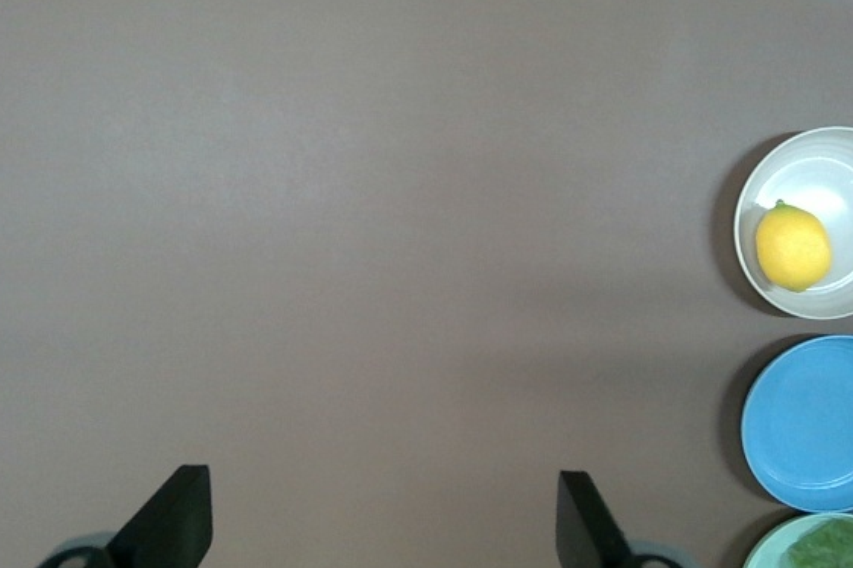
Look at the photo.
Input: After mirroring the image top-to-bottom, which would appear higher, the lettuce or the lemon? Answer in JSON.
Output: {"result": "the lettuce"}
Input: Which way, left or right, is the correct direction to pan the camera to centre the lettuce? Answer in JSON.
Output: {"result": "right"}
